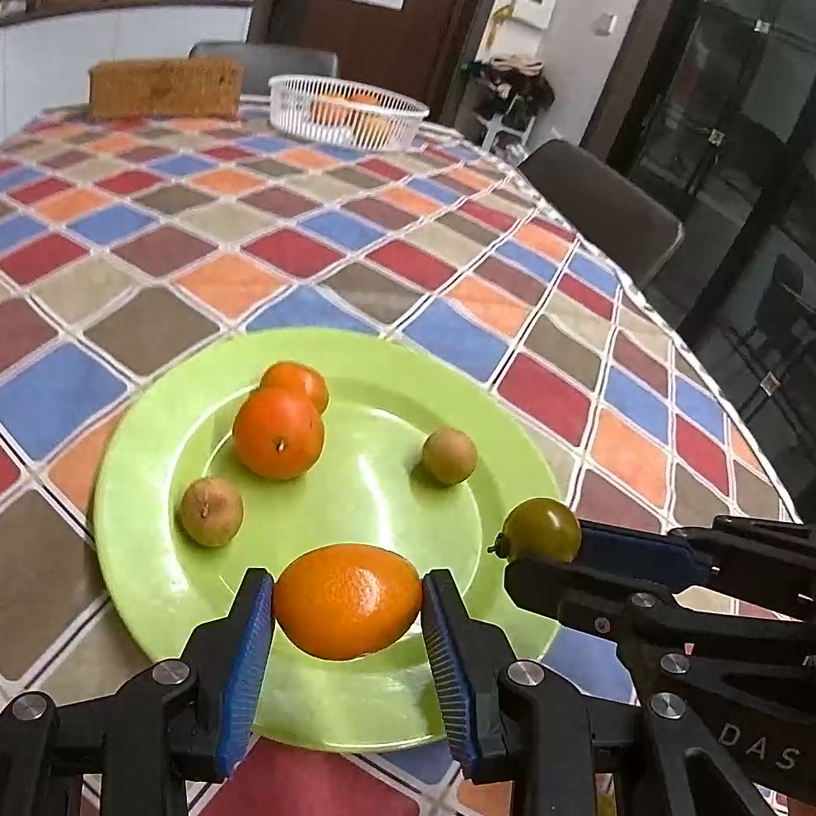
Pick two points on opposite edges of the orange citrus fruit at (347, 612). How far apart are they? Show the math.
Real size ≈ 2.8 cm
Endpoints: (347, 543), (347, 660)
Size in the image = 660 - 543 = 117 px
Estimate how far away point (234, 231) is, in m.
0.378
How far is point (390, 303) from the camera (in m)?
0.352
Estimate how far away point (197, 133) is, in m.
0.563
